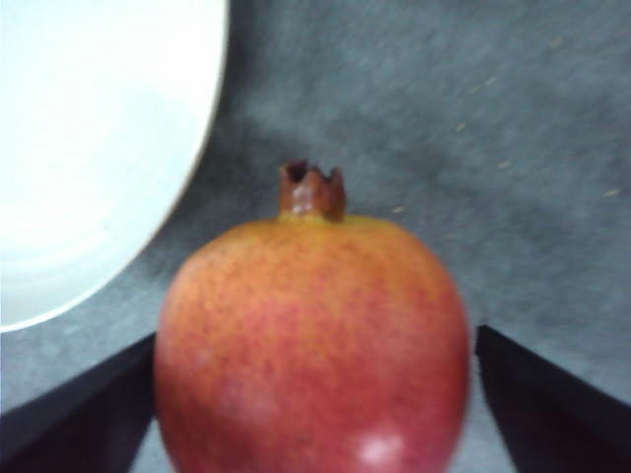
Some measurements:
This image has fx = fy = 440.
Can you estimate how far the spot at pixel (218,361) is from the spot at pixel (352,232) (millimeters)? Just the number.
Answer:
35
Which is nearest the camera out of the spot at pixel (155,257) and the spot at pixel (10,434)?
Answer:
spot at pixel (10,434)
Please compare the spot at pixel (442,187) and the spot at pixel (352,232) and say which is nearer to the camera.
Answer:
spot at pixel (352,232)
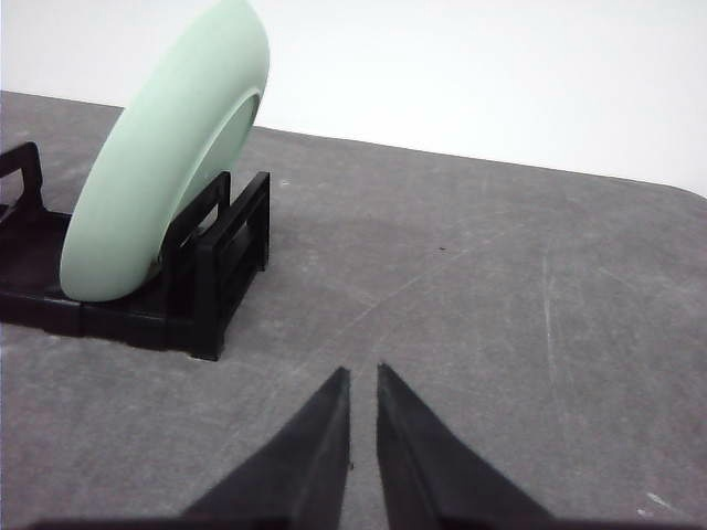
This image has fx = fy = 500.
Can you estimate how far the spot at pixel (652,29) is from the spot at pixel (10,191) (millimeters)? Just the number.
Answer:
733
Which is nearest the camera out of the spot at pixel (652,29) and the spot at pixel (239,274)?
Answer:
spot at pixel (239,274)
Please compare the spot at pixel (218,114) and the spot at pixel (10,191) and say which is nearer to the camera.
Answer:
spot at pixel (218,114)
